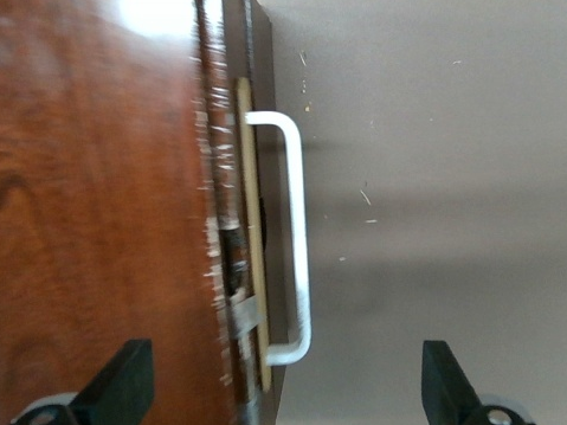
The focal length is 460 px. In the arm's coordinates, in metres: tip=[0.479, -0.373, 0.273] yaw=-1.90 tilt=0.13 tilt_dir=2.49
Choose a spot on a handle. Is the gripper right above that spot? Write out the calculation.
Handle: pixel (297, 237)
Going straight down, the gripper lands at: (318, 183)
Gap right in the image ≈ -0.008 m
Gap up in the image ≈ -0.003 m
Image right, in the arm's axes = (cos(yaw), sin(yaw)) = (cos(-1.90), sin(-1.90)) = (-0.323, -0.946)
Image up, in the arm's axes = (-sin(yaw), cos(yaw)) = (0.946, -0.323)
Move = gap right × image right + gap up × image up = -0.008 × (-0.323, -0.946) + (-0.003) × (0.946, -0.323) = (0.000, 0.009) m
Goal = tip + move = (0.479, -0.373) + (0.000, 0.009) = (0.479, -0.364) m
Distance to move = √(0.000² + 0.009²) = 0.009 m
Lined up (within 0.02 m)? 0.009 < 0.02, so yes
